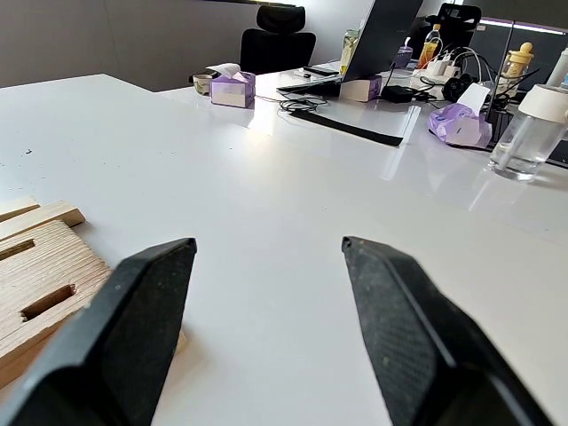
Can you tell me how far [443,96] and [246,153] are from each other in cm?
81.3

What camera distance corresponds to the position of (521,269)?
314 millimetres

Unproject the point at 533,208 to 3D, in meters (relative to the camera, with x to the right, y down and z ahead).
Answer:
(0.405, -0.032, 0.421)

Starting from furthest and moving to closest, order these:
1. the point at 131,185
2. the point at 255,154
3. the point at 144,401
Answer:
the point at 255,154
the point at 131,185
the point at 144,401

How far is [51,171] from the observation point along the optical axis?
0.404 meters

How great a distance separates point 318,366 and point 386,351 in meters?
0.159

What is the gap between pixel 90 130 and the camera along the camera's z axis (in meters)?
0.527

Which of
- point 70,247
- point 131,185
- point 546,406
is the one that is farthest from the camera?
point 131,185

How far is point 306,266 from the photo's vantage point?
0.292m

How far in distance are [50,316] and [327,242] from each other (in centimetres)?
26.7

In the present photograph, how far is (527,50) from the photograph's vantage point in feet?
2.948

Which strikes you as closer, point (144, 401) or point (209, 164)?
point (144, 401)

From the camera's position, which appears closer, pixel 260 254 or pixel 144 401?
pixel 144 401

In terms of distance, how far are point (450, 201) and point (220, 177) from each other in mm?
360

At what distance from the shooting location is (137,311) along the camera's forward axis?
6.5cm

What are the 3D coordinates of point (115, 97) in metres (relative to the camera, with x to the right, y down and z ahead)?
(-0.413, -0.338, 0.695)

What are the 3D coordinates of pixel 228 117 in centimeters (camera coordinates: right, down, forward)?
(-11.4, -26.5, 64.5)

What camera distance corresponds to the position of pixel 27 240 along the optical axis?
266 mm

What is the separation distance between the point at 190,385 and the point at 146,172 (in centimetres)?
33.2

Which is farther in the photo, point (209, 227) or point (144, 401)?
point (209, 227)

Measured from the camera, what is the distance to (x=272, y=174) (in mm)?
445

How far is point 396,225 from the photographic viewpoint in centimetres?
36.0

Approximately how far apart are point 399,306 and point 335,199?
346 mm
